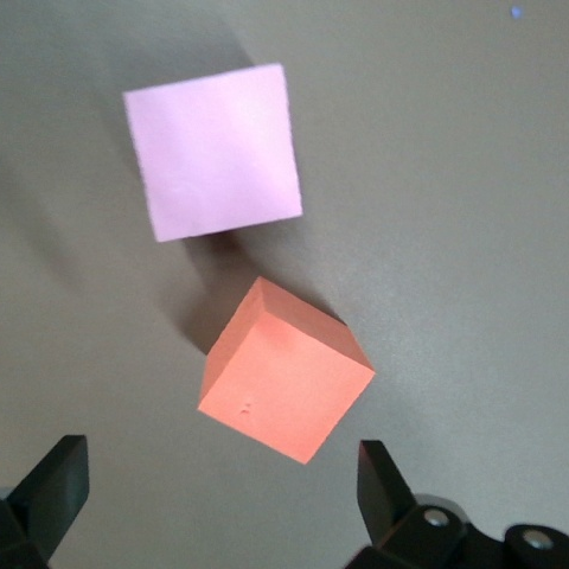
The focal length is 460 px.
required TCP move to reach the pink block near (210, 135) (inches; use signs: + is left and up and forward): (0.2, 4.7, 1.0)
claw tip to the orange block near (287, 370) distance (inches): 2.1
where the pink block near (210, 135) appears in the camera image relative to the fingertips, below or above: above
